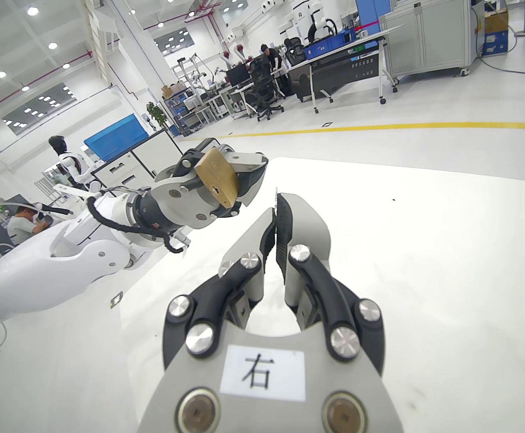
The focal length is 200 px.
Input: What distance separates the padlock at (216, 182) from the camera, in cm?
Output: Approx. 16.2 centimeters.
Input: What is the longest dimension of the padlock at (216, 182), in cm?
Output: Approx. 4.8 centimeters.
